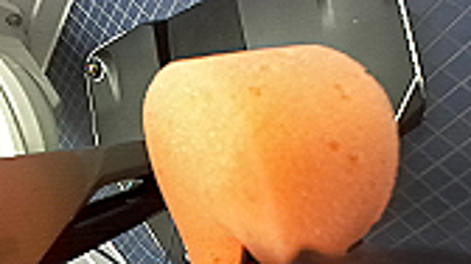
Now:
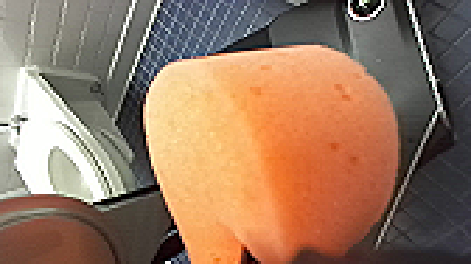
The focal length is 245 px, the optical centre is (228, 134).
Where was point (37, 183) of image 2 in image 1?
out of view
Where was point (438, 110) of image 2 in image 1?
[416, 80]
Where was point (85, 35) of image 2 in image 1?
out of view
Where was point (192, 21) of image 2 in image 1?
out of view
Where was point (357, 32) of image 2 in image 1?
out of view
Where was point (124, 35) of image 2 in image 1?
out of view
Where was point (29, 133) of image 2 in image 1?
out of view
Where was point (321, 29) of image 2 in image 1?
out of view
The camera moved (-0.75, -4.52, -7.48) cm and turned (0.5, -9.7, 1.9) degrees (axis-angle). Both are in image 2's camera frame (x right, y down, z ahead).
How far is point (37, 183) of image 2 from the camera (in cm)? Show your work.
Match in image 1: out of view, so can't triangulate
Depth ≈ 91.1 cm
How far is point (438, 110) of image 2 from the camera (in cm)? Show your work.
Match in image 1: (416, 80)
Lens distortion: small
Without the rotation = (416, 80) rotated by (-0.5, 9.7, -1.9) degrees = (490, 65)
Disparity in x = 490 - 438 = 52 px
Pixels from centre = 490 - 228 = 262 px
Depth = (focal length · move right - pixels from centre · move ahead) / disparity = (245 · (-0.75) - 262 · (-7.48)) / 52 = (-183.75 - (-1959.76)) / 52 = 1776.01 / 52 = 34.2 cm
